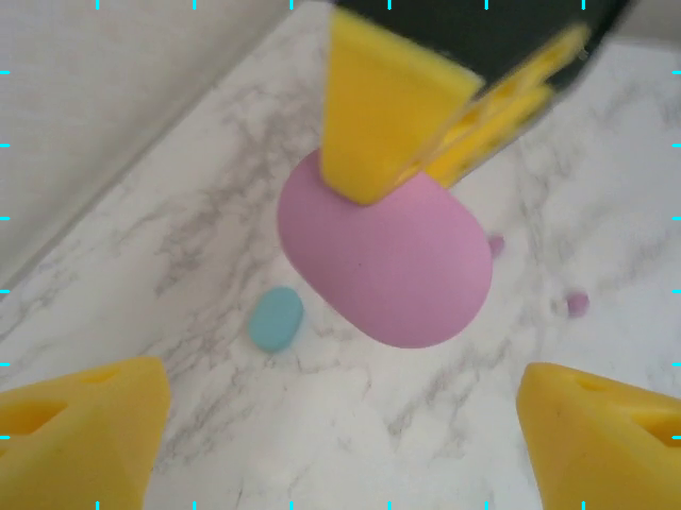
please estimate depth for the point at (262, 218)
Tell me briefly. 46.2 centimeters from the camera.
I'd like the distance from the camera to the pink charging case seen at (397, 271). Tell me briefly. Close to 9.7 centimeters.
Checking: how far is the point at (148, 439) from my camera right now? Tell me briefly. Maybe 8.0 centimeters.
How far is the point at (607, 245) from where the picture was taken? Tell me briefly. Close to 37.9 centimeters.
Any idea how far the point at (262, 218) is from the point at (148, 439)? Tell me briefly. Around 39.2 centimeters.
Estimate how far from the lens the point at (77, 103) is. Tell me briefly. Close to 49.1 centimeters.
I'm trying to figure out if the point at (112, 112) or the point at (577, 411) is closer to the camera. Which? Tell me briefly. The point at (577, 411) is nearer the lens.
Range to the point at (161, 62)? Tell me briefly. I'd estimate 57.0 centimeters.
